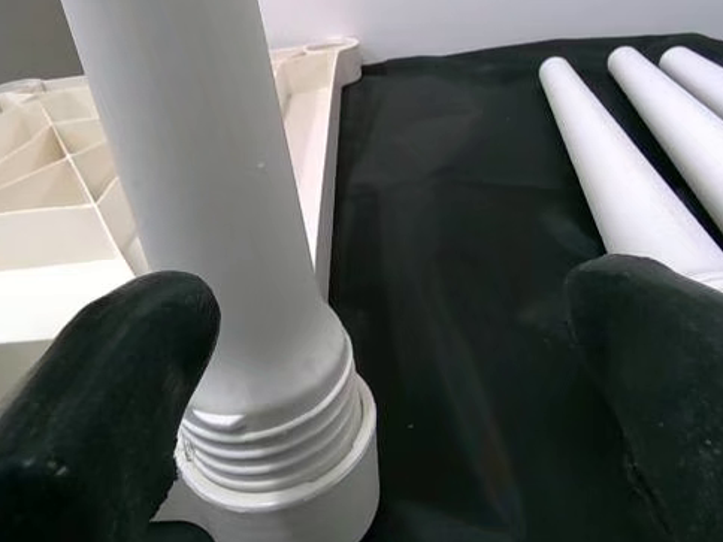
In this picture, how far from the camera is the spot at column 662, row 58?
39 centimetres
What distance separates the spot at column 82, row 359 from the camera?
7 centimetres
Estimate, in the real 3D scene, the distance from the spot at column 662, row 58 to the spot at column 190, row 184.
38 centimetres
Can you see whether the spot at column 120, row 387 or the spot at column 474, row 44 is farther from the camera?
the spot at column 474, row 44
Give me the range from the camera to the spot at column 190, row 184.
12 centimetres
